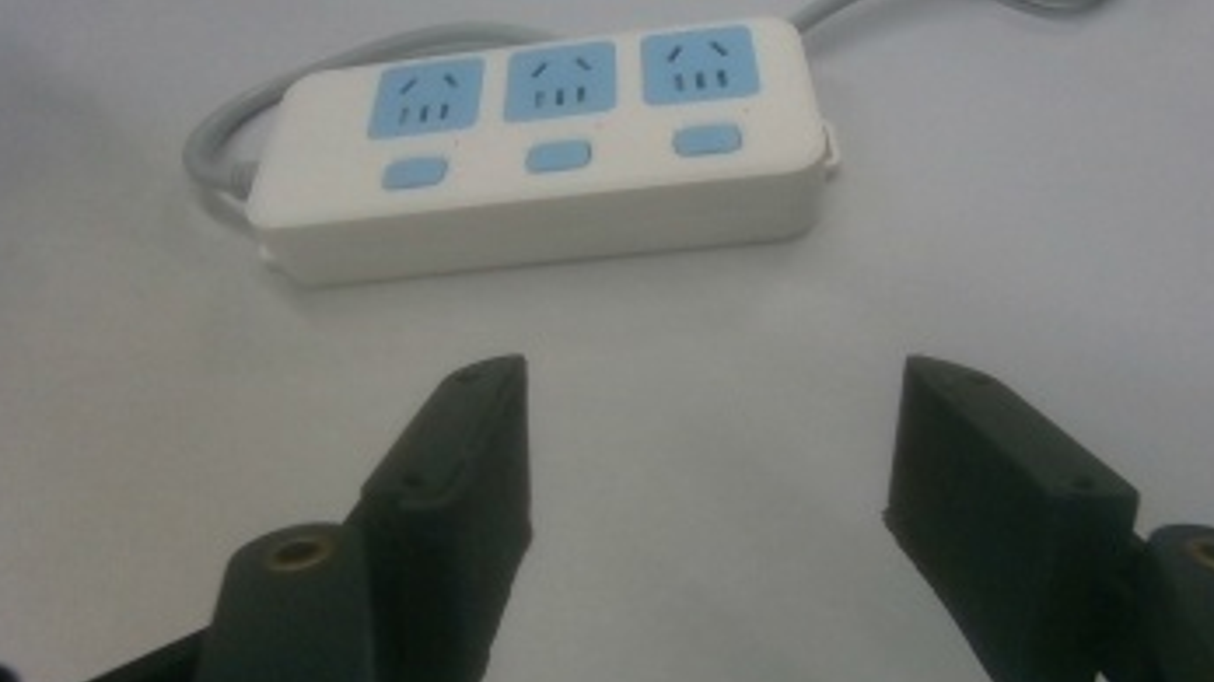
Input: How much does the power strip measure along its longest side? I need it in cm.
Output: 16.6 centimetres.
Input: How much distance separates the camera from the power strip? I need it in cm.
Output: 21.5 centimetres.
